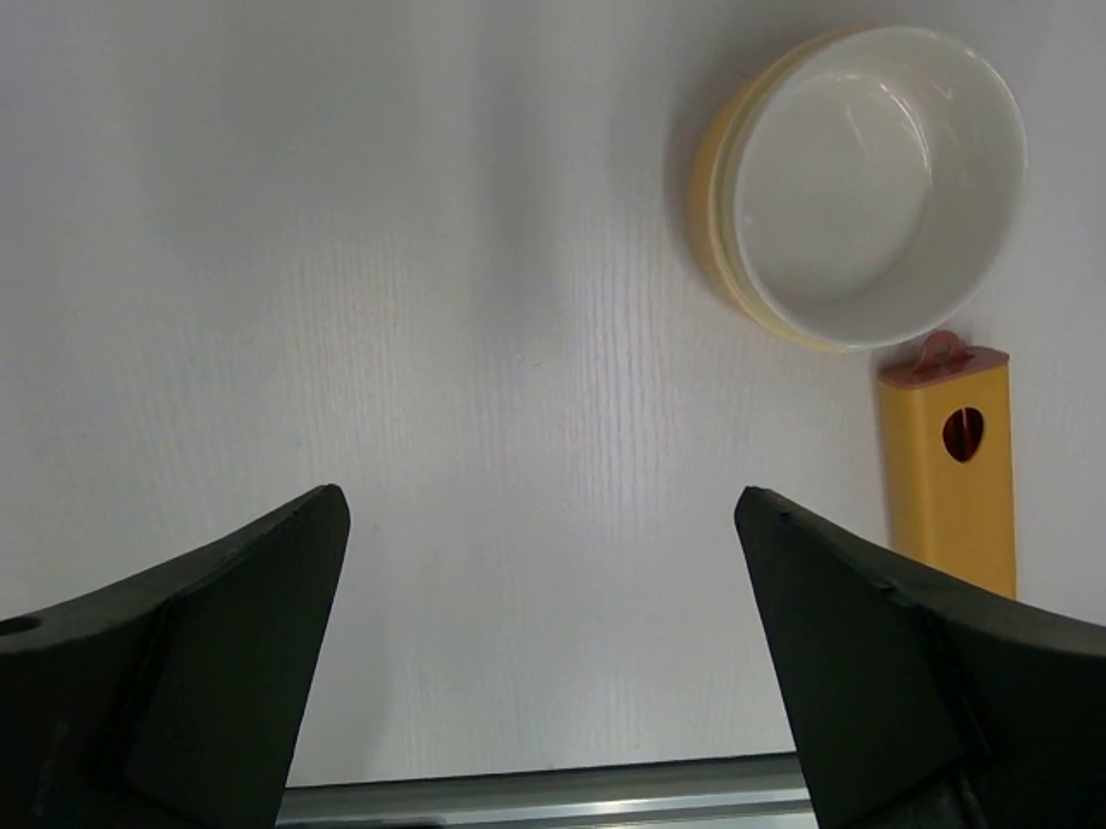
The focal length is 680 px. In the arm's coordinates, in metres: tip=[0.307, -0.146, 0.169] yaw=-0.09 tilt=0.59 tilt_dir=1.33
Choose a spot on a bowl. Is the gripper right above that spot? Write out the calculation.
Bowl: pixel (875, 190)
Where the gripper would land: (515, 365)
Error right in the picture ≈ 0.158 m
Error up in the picture ≈ 0.077 m
Picture right, in the arm's axes = (cos(yaw), sin(yaw)) = (cos(-0.09), sin(-0.09)) = (0.996, -0.090)
Picture up, in the arm's axes = (-sin(yaw), cos(yaw)) = (0.090, 0.996)
Move = error right × picture right + error up × picture up = 0.158 × (0.996, -0.090) + 0.077 × (0.090, 0.996) = (0.164, 0.062) m
Goal = tip + move = (0.307, -0.146) + (0.164, 0.062) = (0.471, -0.084) m
Distance to move = √(0.164² + 0.062²) = 0.175 m
Lined up (within 0.02 m)? 0.175 ≥ 0.02, so no
